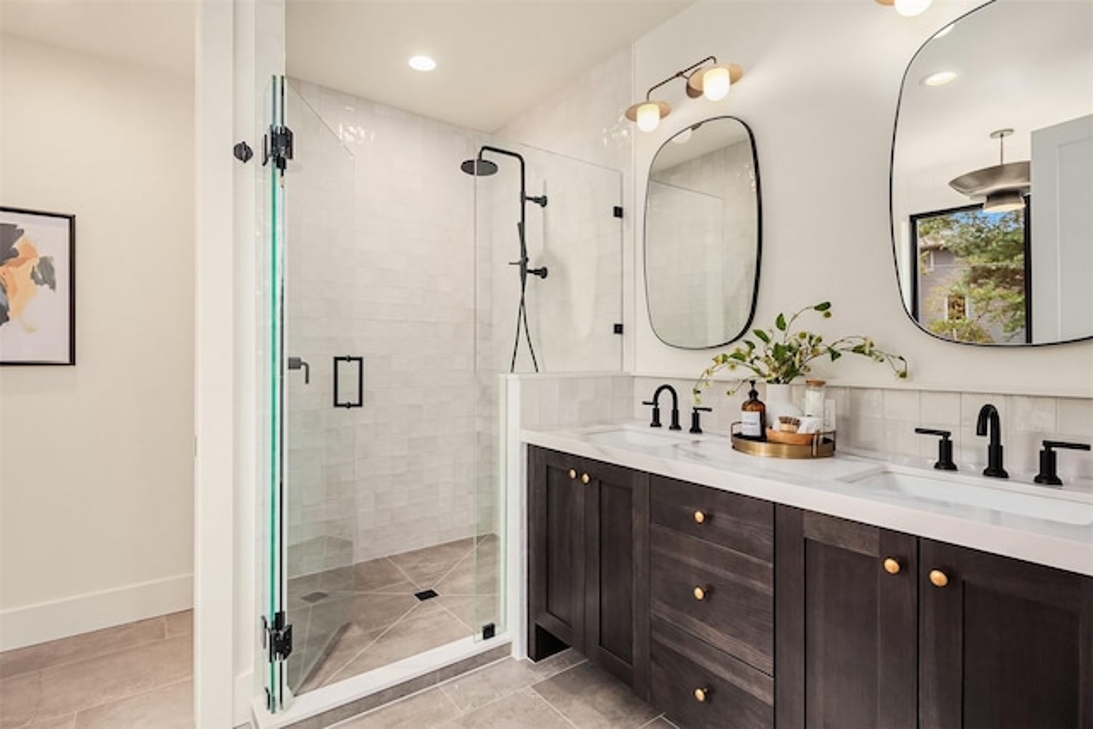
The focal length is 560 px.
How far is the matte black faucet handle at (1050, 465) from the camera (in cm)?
136.1
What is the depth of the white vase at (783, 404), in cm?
186.9
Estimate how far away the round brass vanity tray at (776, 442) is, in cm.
173.7
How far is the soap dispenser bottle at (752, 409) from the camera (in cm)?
188.7
